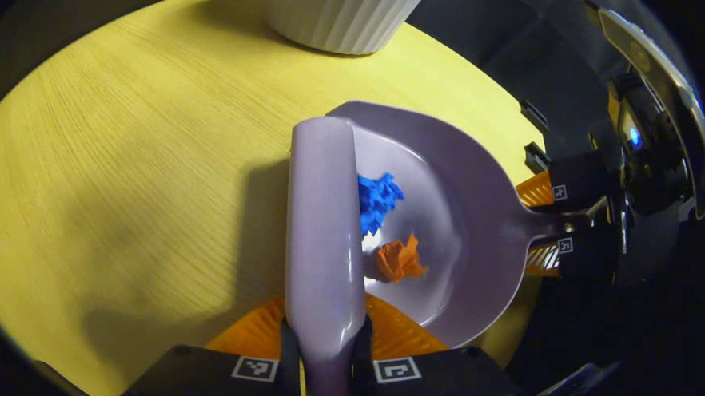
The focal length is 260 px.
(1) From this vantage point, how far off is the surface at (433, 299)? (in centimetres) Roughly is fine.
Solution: 16 centimetres
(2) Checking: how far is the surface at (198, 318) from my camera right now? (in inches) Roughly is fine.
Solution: 5 inches
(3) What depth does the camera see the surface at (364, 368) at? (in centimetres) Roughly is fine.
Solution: 7 centimetres
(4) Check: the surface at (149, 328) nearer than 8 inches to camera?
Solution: Yes
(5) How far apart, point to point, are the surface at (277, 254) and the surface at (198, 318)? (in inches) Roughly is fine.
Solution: 3 inches
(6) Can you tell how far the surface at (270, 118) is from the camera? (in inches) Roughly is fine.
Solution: 8 inches
